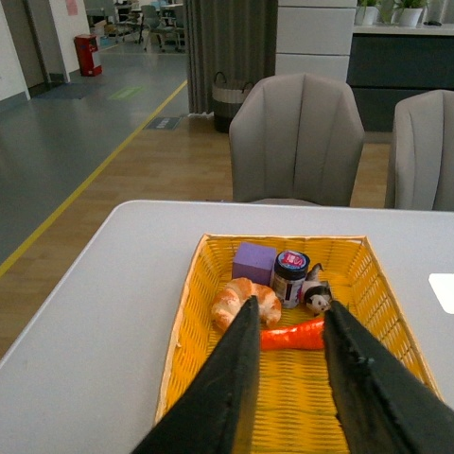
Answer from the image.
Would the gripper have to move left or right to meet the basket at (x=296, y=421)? Right
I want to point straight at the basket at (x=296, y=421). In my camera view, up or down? Down
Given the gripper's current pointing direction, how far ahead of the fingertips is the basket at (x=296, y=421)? 180mm
